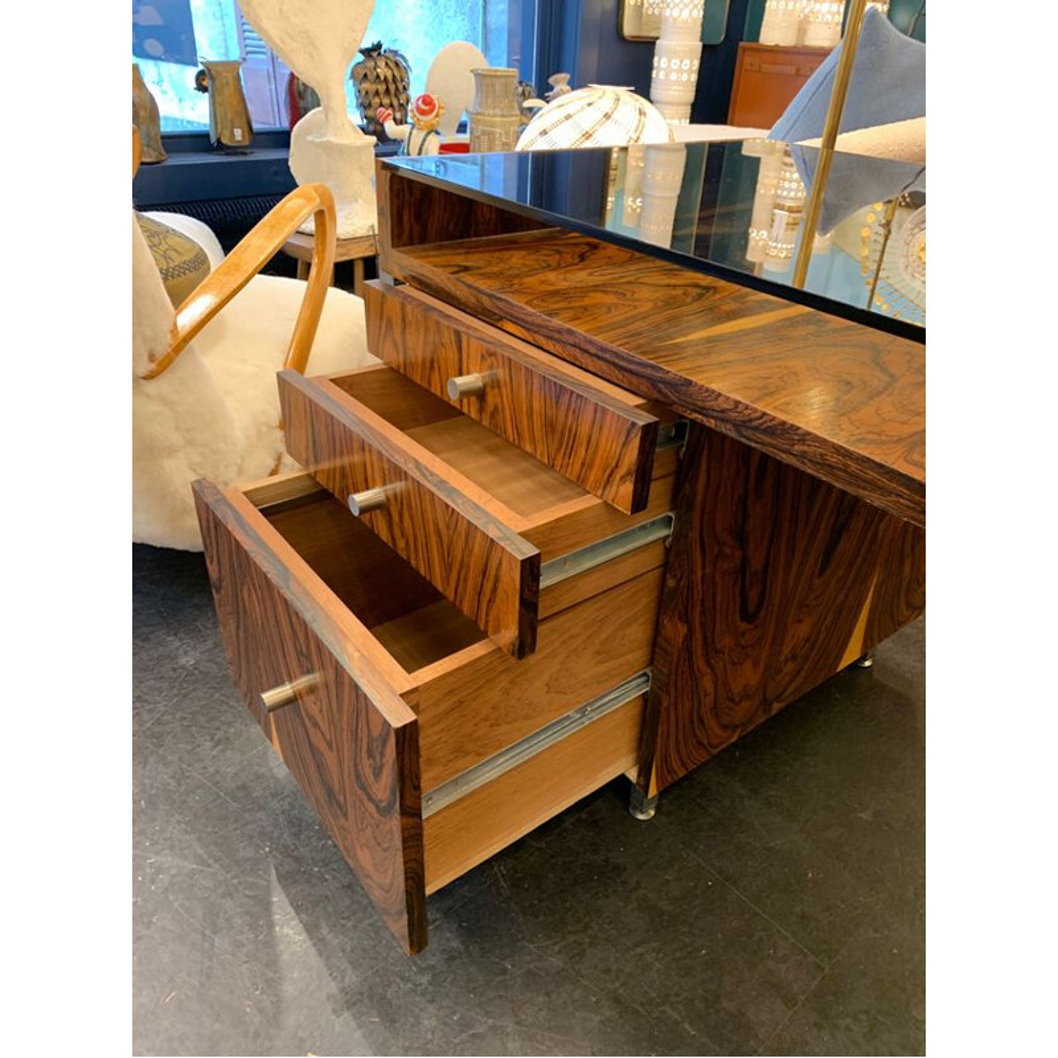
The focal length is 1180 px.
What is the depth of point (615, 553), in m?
1.679
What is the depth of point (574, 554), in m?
1.643
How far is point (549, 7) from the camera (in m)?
4.250
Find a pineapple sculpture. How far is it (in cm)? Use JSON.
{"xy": [381, 86], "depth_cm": 351.6}
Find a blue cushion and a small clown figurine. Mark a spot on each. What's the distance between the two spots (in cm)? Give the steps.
Blue cushion: pixel (868, 85), depth ≈ 288.6 cm
Small clown figurine: pixel (418, 126), depth ≈ 301.9 cm
Gap in the image plane ≈ 111.6 cm
Depth gap = 301.9 - 288.6 = 13.3 cm
Straight-line distance = sqrt(gap in the image plane^2 + depth gap^2) = sqrt(111.6^2 + 13.3^2) = 112.4 cm
